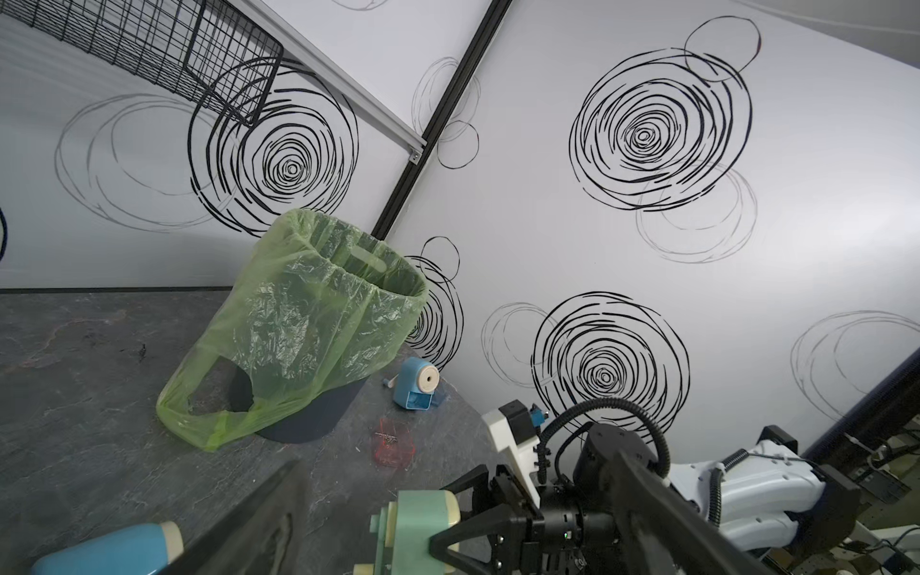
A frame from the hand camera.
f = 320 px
Ignoring sideways offset, the green bag at (314, 320) is ahead of the fingertips along the gripper's axis by 21.8 centimetres.
The green bag at (314, 320) is positioned to the gripper's left.
